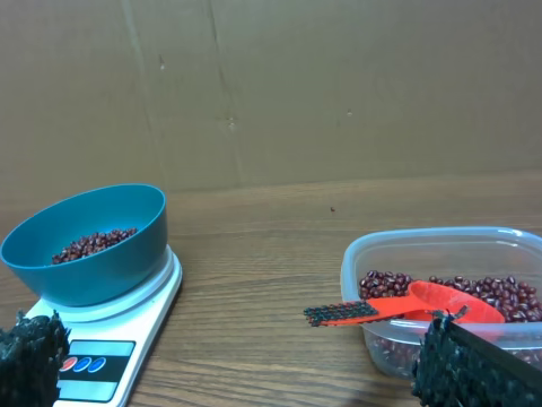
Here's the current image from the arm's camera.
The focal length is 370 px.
closer one? the bowl at column 87, row 242 / point column 431, row 348
That's point column 431, row 348.
Can you tell how far the tub at column 477, row 259 is from the camera? In centimeters, please.
32.1 cm from the camera.
Which lies at a shorter distance from the camera: point column 418, row 100 or point column 147, row 245?
Should be point column 147, row 245.
Let me know the depth of point column 517, row 197. In centimeters, please.
I'd say 49.9 cm.
